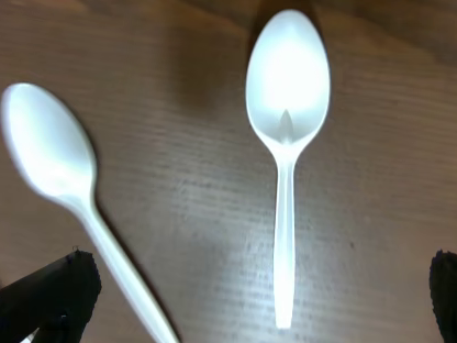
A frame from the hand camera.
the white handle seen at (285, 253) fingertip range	4 inches
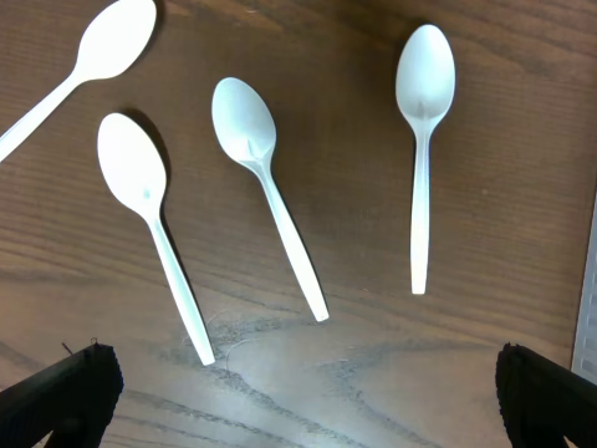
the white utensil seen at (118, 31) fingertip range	10 inches
